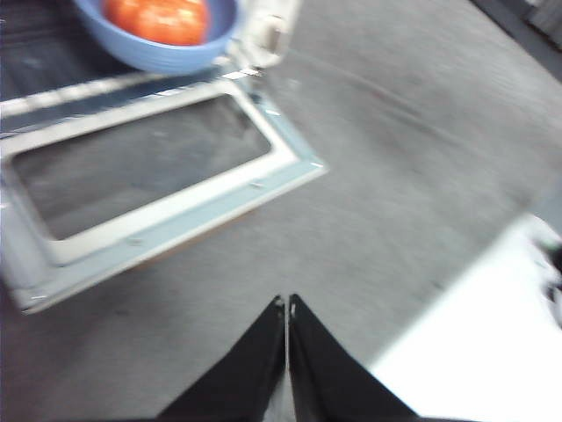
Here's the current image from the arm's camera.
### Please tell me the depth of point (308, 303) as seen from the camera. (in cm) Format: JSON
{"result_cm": 38.1}

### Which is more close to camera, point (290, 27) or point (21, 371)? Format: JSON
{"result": "point (21, 371)"}

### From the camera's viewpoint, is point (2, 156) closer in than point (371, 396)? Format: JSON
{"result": false}

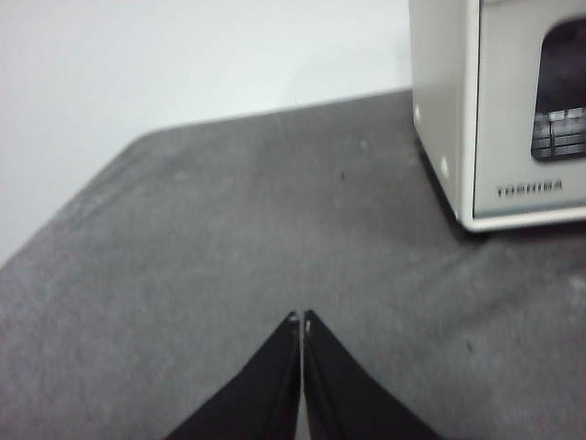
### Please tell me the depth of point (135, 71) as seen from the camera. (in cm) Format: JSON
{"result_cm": 67.8}

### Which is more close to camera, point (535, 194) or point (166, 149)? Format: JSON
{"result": "point (535, 194)"}

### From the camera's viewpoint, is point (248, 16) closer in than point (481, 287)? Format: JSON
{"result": false}

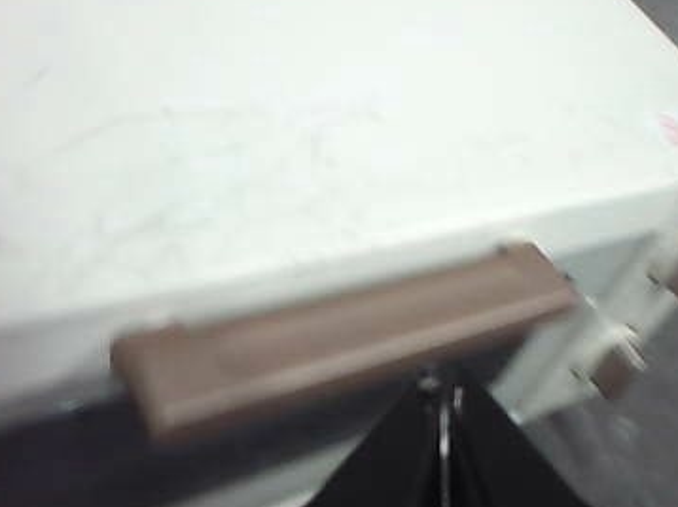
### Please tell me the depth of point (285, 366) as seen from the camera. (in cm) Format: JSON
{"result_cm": 21.6}

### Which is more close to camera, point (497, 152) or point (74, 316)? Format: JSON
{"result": "point (74, 316)"}

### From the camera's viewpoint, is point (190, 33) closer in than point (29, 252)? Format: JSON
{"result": false}

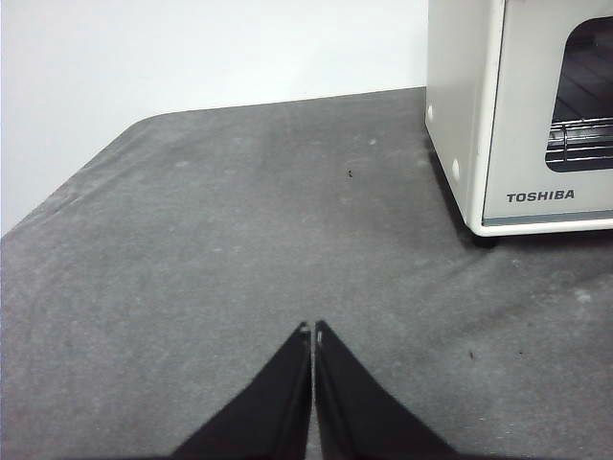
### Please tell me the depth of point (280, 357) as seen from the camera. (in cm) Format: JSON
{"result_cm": 9.9}

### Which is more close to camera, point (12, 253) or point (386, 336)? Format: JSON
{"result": "point (386, 336)"}

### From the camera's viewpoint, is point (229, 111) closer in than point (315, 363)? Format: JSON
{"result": false}

